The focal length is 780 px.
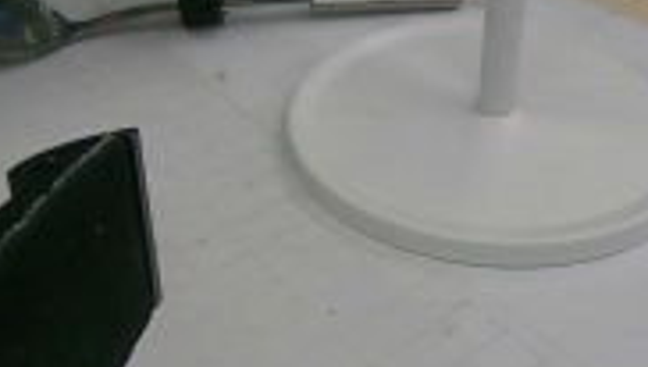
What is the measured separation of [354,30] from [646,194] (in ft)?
0.754

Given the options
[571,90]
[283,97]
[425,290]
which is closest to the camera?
[425,290]

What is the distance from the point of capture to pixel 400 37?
0.451 m

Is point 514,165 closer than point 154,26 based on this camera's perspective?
Yes

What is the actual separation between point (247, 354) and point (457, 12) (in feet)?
0.988

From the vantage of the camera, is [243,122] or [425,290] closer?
[425,290]

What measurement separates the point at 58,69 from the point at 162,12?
0.073 metres

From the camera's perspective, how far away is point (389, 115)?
0.384 meters

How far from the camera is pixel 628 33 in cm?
46.7

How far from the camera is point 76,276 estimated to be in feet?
0.265

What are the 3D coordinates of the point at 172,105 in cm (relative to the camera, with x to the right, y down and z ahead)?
(-7.8, -4.2, 42.4)

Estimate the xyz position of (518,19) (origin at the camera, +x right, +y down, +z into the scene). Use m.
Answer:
(0.090, -0.076, 0.346)

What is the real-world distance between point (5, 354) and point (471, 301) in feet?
0.793

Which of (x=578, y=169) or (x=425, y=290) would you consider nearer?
(x=425, y=290)

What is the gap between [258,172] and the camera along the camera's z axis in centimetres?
37.0

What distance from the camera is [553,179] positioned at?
335mm

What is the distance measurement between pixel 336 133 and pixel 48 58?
199 millimetres

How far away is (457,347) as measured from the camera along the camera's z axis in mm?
278

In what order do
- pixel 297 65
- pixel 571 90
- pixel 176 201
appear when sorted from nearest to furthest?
pixel 176 201 < pixel 571 90 < pixel 297 65

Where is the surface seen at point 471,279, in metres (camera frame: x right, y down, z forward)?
(0.059, 0.038, 0.304)

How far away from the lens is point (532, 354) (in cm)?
27.2

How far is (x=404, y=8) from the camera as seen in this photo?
50.1 centimetres

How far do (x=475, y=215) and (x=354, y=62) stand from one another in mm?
145
